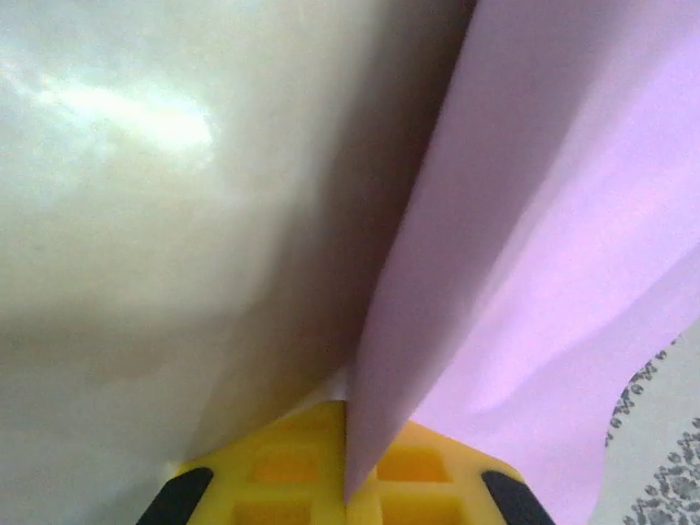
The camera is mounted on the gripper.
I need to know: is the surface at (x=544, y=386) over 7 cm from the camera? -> yes
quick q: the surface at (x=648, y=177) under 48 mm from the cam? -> no
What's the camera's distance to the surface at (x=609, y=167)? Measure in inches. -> 3.8
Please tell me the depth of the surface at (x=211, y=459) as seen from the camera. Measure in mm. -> 67
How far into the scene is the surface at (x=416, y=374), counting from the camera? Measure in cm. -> 6.7
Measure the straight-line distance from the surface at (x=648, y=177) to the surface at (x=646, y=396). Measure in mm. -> 637
